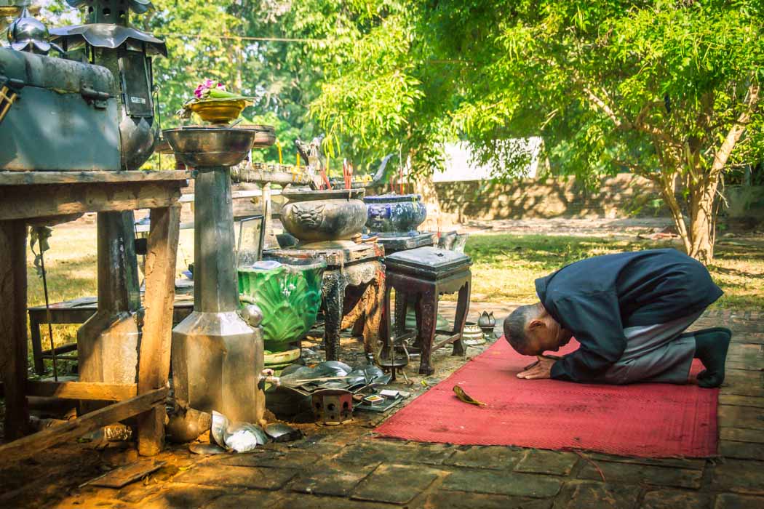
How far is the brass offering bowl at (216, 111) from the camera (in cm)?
380.9
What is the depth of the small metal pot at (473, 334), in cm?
589.5
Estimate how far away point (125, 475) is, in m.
3.203
